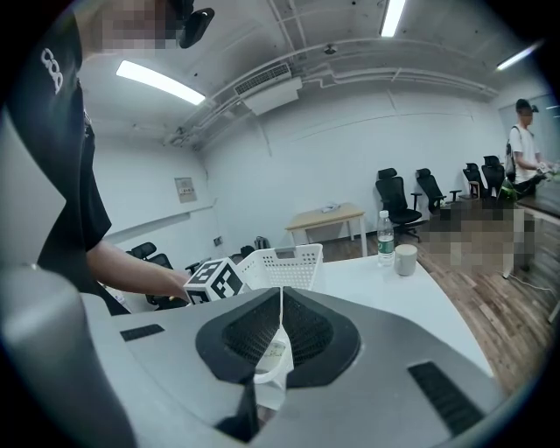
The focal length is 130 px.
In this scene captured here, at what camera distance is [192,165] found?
265.1 cm

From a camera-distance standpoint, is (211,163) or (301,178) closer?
(301,178)

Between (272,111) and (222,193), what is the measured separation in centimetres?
212.6

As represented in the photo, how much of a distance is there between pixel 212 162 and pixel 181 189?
101.8 cm

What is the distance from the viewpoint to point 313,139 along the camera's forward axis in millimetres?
2171

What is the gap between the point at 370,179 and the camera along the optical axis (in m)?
2.06

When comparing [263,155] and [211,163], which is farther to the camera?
[211,163]

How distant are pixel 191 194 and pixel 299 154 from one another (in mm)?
2444

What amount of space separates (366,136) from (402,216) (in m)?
1.50

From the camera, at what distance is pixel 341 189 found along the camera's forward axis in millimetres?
2259

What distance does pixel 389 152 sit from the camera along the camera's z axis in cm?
181.5

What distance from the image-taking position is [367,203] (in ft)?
7.15

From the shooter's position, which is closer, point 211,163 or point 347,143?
point 347,143

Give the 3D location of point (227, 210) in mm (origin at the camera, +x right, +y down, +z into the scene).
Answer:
(-1320, -313, 3044)

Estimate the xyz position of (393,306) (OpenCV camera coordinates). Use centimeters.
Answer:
(33.1, 24.8, 28.5)

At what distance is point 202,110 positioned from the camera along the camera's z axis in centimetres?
182.9

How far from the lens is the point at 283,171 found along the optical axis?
2475mm
